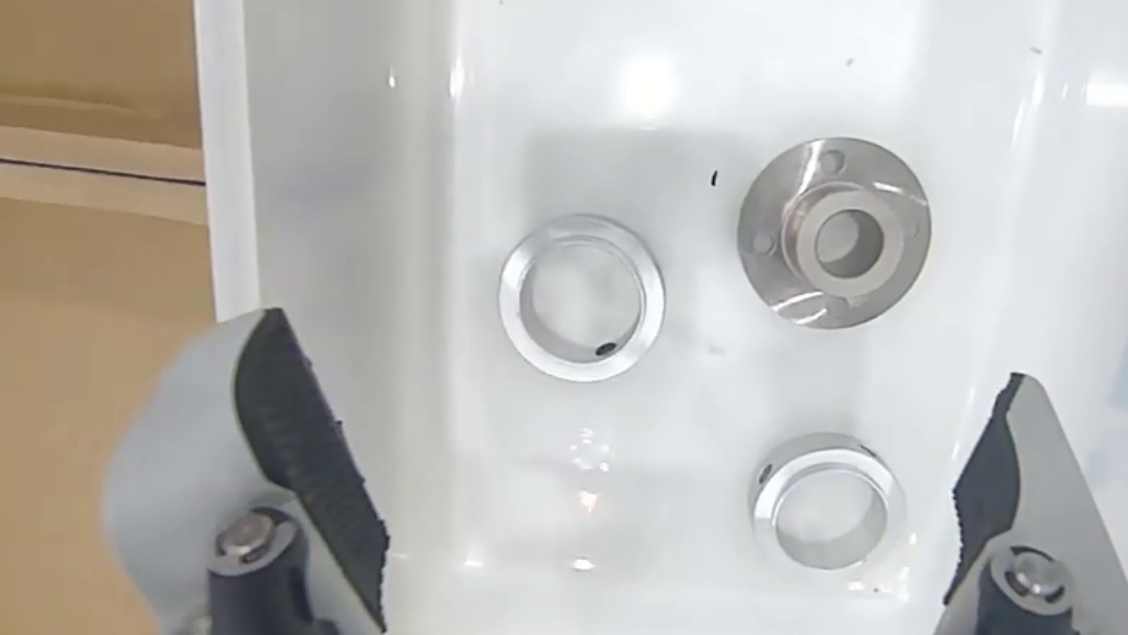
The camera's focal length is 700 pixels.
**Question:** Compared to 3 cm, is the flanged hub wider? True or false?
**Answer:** True

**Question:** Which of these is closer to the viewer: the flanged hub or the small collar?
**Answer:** That would be the flanged hub.

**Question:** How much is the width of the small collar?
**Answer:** Maybe 4.8 cm.

